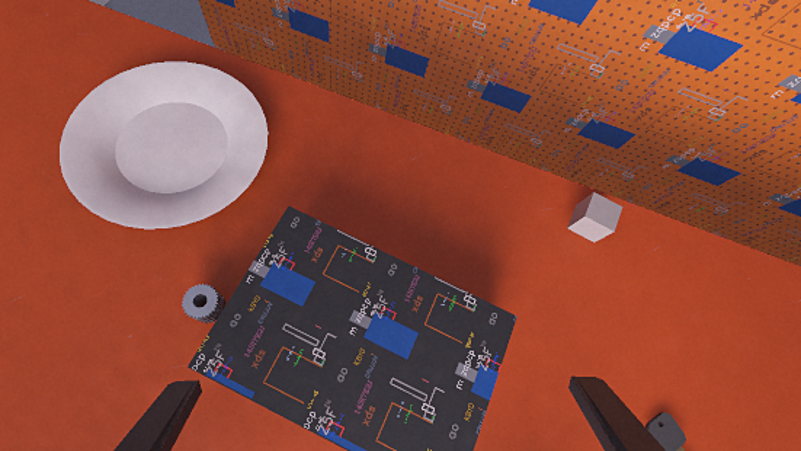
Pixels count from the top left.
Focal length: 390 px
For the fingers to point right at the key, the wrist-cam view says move down.
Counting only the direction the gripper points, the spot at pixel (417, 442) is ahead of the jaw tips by 2.8 inches.
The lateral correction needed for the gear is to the left.
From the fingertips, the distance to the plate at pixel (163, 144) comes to 11.2 inches.
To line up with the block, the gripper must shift right.
